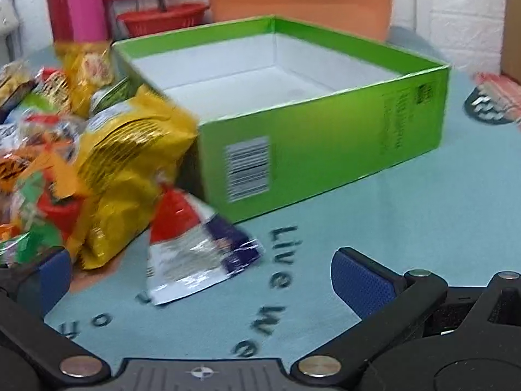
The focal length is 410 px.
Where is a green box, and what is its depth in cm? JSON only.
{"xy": [310, 144], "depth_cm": 23.7}
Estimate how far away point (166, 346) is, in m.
0.17
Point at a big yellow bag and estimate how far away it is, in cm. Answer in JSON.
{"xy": [130, 170], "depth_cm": 22.4}
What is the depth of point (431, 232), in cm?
20.7
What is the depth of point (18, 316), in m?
0.07
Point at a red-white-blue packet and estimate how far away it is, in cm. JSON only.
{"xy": [195, 247], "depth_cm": 19.4}
